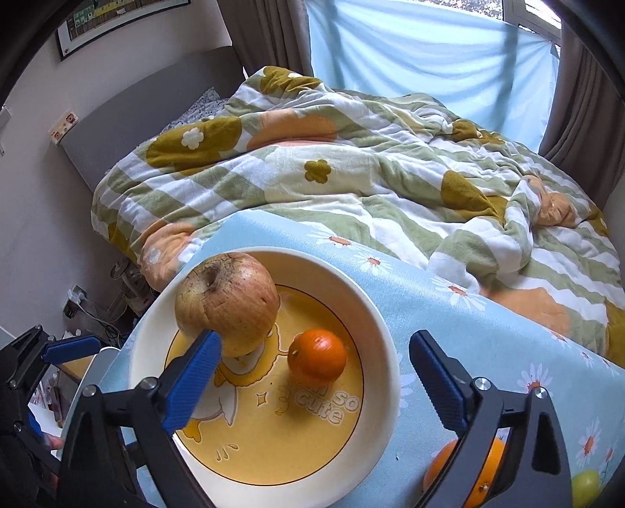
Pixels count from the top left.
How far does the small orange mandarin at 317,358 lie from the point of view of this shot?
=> about 133 millimeters
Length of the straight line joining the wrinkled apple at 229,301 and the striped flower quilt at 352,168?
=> about 491 millimeters
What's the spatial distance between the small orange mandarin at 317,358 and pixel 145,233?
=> about 669 millimeters
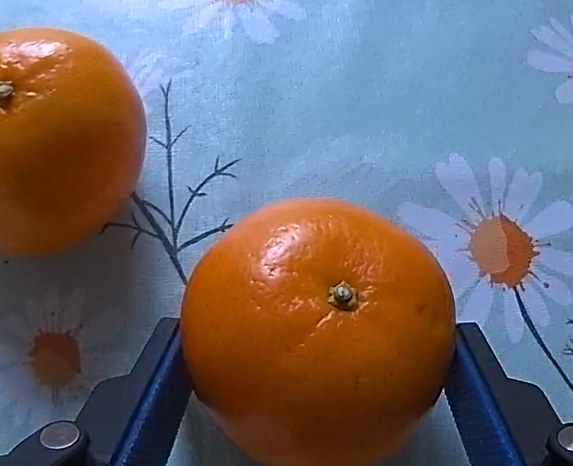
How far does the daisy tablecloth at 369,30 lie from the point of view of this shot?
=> about 184 millimeters
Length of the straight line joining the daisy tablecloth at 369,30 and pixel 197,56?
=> about 62 millimeters
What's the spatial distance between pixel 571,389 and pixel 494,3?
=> about 152 millimeters
